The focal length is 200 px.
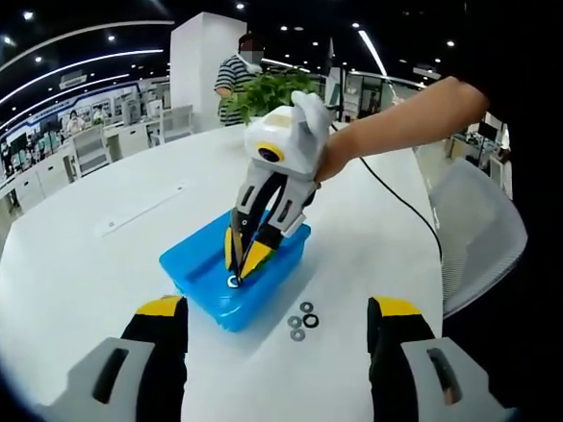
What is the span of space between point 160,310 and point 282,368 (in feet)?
0.494

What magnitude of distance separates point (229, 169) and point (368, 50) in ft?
17.044

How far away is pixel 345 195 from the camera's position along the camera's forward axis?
47.1cm

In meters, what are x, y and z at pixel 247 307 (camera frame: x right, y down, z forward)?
(-0.033, 0.097, 0.186)

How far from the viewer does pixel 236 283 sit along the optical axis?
23.3 centimetres

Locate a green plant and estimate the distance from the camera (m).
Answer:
(272,87), 0.645 m

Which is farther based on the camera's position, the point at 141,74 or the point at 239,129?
the point at 141,74

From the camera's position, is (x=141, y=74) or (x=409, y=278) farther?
(x=141, y=74)

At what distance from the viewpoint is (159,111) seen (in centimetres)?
253.5

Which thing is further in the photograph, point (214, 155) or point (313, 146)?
point (214, 155)

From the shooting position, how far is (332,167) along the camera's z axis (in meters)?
0.241

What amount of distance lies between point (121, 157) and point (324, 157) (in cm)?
262.1

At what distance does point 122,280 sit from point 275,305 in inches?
9.03

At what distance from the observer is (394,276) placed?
0.857 ft

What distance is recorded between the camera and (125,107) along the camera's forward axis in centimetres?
209.2

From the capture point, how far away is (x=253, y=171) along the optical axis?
0.778ft

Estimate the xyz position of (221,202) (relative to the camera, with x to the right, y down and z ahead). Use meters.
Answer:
(-0.128, -0.018, 0.423)

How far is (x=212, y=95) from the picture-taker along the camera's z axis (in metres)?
2.698
